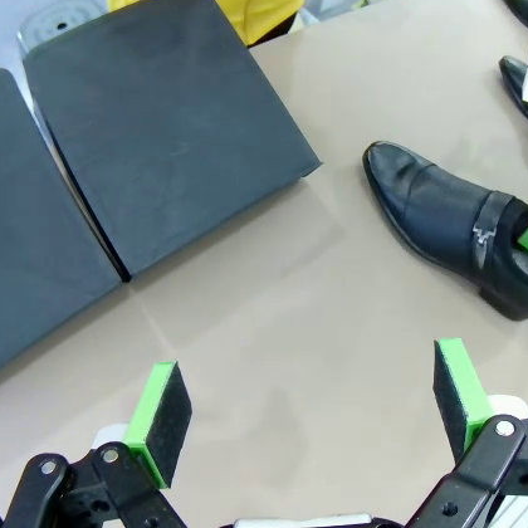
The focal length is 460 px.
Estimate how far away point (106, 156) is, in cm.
37.9
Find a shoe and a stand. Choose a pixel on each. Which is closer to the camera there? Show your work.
Shoe: at (465, 226), depth ≈ 44.9 cm
Stand: at (161, 113), depth ≈ 40.4 cm
Depths: 40.4 < 44.9
Closer to the camera: stand
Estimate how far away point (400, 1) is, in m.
0.680
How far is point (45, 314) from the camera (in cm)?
34.0
